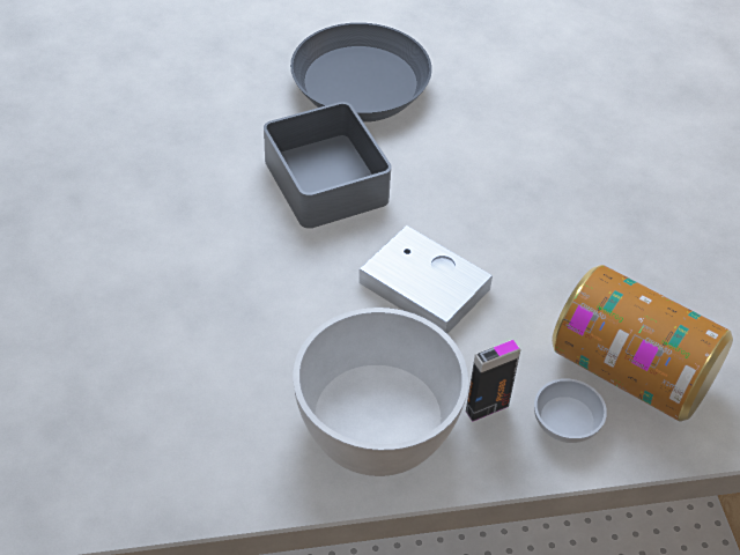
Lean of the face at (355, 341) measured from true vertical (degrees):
14
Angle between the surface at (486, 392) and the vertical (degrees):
0
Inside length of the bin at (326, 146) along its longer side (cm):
9.0
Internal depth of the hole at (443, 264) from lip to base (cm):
0.3
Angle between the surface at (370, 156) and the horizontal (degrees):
90
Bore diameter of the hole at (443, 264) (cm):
1.9
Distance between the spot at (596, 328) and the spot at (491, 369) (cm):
8.4
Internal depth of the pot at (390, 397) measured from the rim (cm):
4.9
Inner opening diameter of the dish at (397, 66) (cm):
12.4
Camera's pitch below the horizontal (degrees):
49
